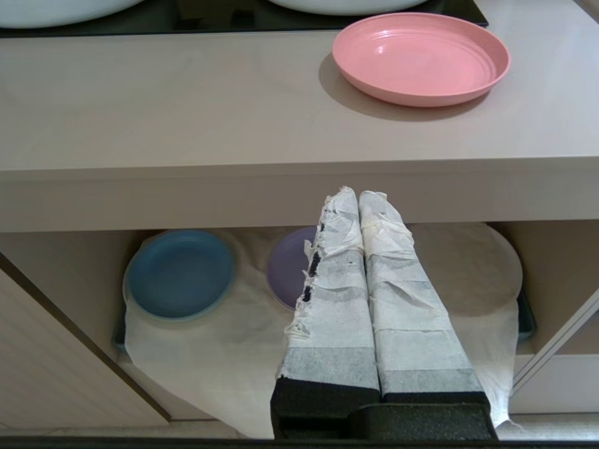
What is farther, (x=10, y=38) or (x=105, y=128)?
(x=10, y=38)

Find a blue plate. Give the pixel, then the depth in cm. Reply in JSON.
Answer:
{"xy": [181, 274], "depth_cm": 78.3}

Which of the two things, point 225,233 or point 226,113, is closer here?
point 226,113

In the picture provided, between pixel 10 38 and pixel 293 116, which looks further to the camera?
pixel 10 38

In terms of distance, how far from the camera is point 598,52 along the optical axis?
0.47 metres

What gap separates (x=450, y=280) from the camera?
73.8cm

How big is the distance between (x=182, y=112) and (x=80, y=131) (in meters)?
0.10

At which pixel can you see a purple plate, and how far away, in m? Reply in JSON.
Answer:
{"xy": [291, 264], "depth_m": 0.777}

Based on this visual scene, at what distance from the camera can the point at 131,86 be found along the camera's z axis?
0.47 m

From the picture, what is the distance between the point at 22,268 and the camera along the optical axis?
53.0cm

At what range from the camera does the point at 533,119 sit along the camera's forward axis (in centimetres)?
39.2

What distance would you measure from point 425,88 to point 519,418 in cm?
94.0

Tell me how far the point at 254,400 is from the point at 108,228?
44.5cm

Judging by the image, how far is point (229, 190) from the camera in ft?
1.30

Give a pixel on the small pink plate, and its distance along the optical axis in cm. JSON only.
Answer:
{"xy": [422, 57], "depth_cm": 47.4}

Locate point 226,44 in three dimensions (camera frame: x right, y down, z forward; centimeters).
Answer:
(-9.2, -23.1, 52.7)

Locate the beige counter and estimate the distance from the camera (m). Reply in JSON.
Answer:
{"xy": [142, 106], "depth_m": 0.446}

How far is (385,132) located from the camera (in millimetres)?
391

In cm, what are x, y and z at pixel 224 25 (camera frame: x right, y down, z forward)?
(-9.9, -27.1, 56.2)

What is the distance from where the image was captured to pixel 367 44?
48.7cm

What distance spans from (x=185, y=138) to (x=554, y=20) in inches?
20.36
